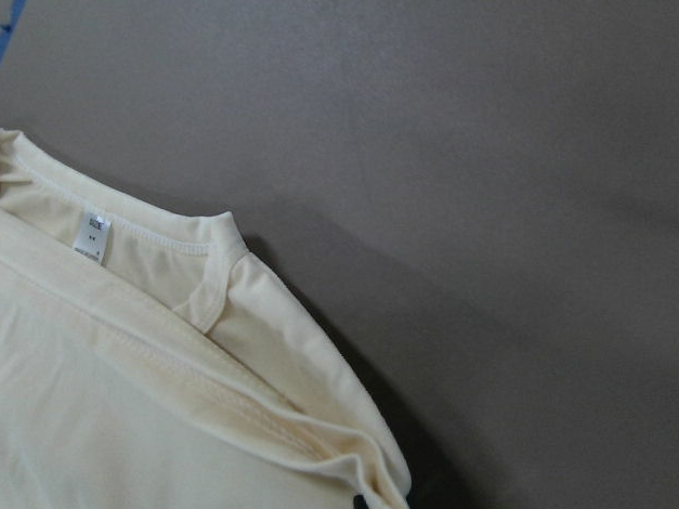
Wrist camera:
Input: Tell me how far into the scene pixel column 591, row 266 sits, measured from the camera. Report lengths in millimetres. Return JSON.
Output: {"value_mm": 164}
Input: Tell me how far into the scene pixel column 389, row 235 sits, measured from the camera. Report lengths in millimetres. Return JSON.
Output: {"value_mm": 191}
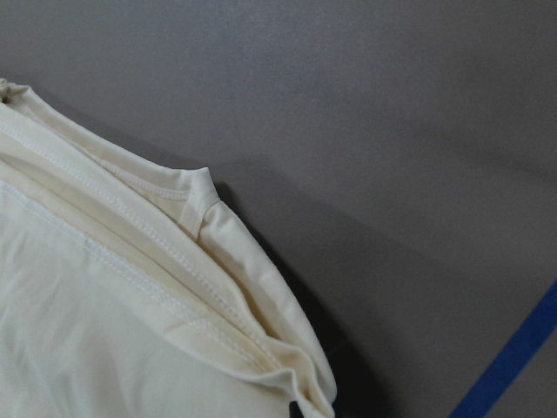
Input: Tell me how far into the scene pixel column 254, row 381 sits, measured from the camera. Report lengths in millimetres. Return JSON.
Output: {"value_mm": 175}
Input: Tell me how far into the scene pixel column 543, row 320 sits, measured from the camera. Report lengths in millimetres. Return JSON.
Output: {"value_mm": 158}
